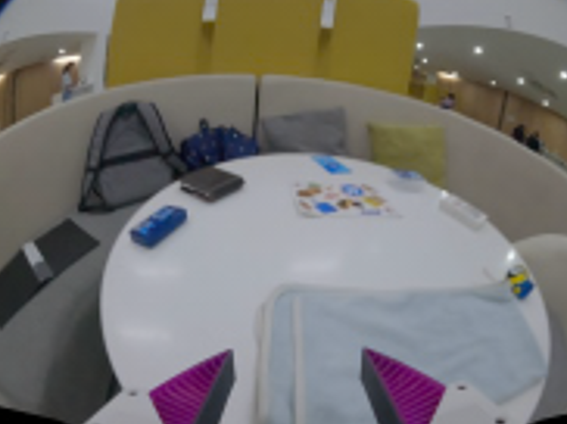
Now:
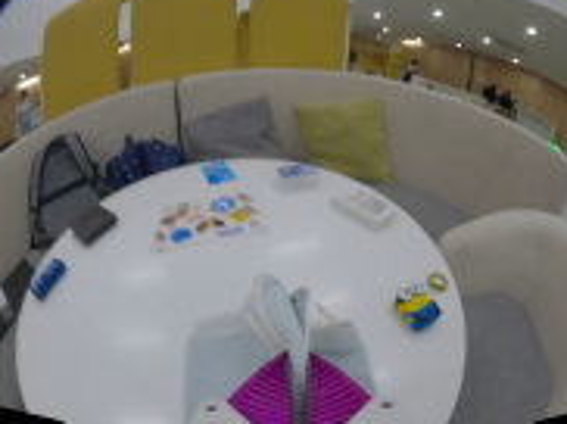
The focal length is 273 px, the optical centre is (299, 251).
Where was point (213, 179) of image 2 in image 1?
[330, 169]
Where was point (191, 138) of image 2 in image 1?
[269, 134]
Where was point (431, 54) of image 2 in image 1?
[465, 90]
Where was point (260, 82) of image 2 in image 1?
[338, 94]
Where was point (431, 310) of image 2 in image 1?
[529, 284]
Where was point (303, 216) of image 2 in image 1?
[423, 211]
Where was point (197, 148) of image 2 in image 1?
[276, 144]
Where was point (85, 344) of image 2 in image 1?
[243, 293]
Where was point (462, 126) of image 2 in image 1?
[511, 161]
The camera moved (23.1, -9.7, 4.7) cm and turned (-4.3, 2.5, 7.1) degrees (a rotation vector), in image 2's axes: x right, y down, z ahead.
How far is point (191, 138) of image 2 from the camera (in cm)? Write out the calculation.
Same point in image 1: (269, 134)
Lens distortion: too large to triangulate
Estimated depth ~ 110.1 cm
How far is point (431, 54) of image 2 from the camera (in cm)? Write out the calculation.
Same point in image 1: (465, 90)
Lens distortion: too large to triangulate
Estimated depth ~ 625.4 cm
